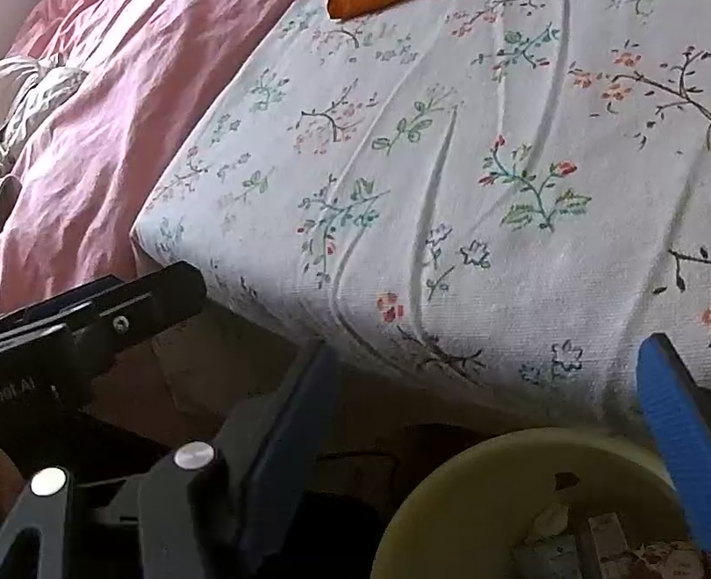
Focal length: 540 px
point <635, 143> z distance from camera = 6.1 inches.
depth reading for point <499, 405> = 6.9 inches.
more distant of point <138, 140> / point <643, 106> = Point <138, 140>.
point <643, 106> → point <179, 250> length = 9.4 inches.
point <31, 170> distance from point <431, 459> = 20.1 inches.
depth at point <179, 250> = 11.4 inches.
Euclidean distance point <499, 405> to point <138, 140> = 12.7 inches.
